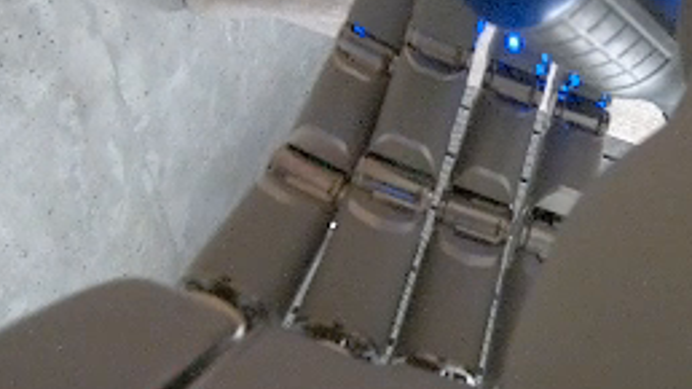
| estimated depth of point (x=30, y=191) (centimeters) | 83 |
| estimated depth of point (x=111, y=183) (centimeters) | 96 |
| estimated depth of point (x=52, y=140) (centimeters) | 84 |
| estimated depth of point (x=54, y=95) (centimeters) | 82 |
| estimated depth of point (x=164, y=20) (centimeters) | 97 |
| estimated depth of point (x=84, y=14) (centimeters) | 82 |
